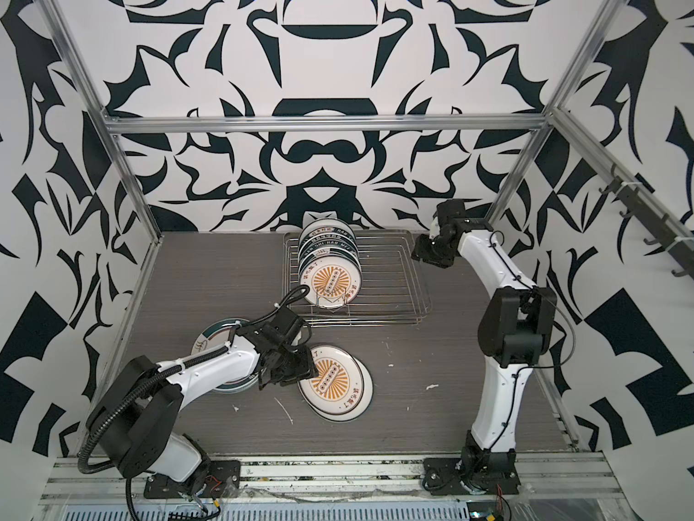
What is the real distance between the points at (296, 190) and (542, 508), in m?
1.011
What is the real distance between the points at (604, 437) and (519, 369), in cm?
41.8
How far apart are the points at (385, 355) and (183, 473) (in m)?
0.559
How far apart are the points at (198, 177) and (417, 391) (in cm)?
89.3
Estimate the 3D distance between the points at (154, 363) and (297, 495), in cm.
48.3
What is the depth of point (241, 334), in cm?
62.6
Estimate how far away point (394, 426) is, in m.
0.827
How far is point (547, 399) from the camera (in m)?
0.891
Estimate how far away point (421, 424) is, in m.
0.828
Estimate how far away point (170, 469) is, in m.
0.586
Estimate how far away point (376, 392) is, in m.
0.877
